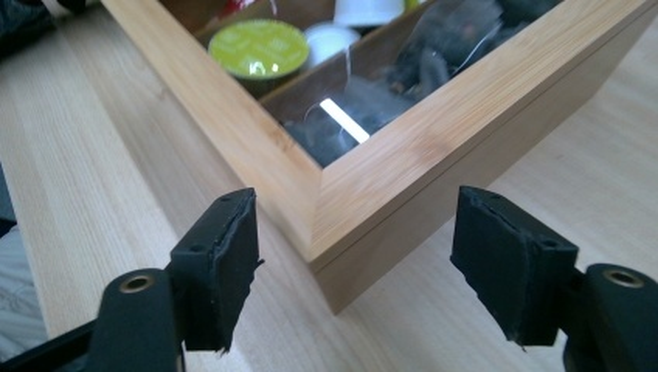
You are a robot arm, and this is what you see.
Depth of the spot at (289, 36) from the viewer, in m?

0.187 m.

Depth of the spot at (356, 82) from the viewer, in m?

0.173 m.

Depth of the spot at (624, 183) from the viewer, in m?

0.192 m.

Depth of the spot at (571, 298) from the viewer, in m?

0.066 m.

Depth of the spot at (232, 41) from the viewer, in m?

0.181 m.

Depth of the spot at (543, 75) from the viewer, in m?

0.134 m.

